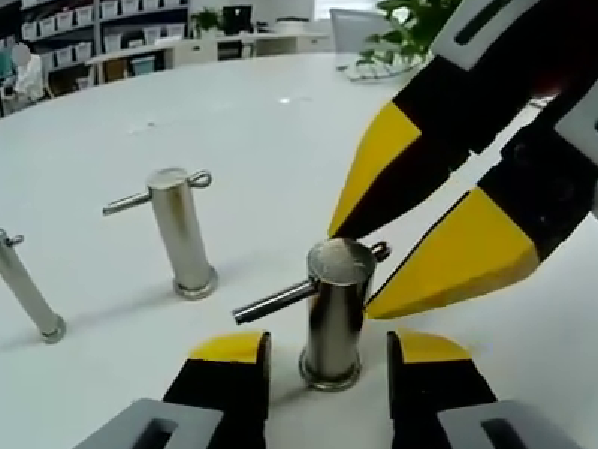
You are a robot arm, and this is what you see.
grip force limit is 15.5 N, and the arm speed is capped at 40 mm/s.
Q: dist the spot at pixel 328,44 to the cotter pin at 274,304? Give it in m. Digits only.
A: 3.314
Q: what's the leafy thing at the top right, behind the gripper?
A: it's a green plant.
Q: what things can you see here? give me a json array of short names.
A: ["metal pins with cotter pins", "yellow-tipped gripper fingers", "white table", "green plants", "shelves with bins", "person in the background"]
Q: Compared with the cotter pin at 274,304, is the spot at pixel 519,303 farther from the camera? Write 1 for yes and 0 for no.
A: 1
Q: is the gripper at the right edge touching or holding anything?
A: its yellow tips are at the top of the nearest metal pin, around the end of the small pin through it, but it's hard to tell if they're gripping it.
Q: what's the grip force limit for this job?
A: the grip force limit is 15.5 N.
